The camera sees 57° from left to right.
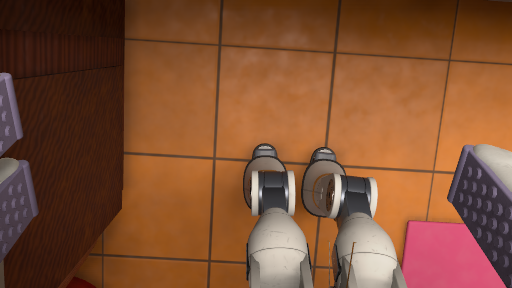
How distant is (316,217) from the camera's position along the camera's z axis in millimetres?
1392

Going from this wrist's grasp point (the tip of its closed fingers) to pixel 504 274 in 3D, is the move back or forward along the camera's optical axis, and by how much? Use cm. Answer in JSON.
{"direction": "back", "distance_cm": 2.5}

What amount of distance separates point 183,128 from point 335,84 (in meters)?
0.447

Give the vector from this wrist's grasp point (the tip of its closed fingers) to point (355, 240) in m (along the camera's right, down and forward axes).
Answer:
(0.169, 0.156, 0.646)

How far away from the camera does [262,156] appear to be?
4.207 ft

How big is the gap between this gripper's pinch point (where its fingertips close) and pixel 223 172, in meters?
1.235

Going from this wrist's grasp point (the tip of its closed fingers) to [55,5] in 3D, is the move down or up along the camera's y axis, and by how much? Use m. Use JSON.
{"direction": "up", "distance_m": 0.240}

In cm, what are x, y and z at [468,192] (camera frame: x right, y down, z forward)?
(5.7, 1.3, 12.6)

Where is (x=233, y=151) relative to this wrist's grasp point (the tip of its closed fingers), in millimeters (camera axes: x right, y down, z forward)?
(-61, 17, 1217)

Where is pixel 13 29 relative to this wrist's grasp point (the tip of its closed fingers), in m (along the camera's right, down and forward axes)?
(-0.340, -0.166, 0.531)

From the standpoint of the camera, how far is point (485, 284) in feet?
4.660

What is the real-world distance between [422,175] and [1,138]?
1.370 metres

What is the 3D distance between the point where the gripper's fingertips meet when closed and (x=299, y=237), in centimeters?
67.3

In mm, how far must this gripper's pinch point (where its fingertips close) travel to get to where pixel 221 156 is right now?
1223

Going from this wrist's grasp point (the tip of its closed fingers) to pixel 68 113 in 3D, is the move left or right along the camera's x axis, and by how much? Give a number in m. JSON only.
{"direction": "left", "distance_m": 0.351}

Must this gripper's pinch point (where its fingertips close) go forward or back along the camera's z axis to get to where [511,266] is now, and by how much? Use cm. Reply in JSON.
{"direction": "back", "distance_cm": 2.9}

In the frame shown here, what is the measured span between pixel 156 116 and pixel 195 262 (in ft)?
1.496

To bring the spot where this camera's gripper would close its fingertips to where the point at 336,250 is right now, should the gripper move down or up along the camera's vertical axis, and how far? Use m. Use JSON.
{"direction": "down", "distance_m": 0.178}

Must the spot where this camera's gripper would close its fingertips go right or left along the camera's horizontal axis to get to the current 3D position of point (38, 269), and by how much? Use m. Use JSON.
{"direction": "left", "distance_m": 0.366}

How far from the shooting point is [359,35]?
1.288 m
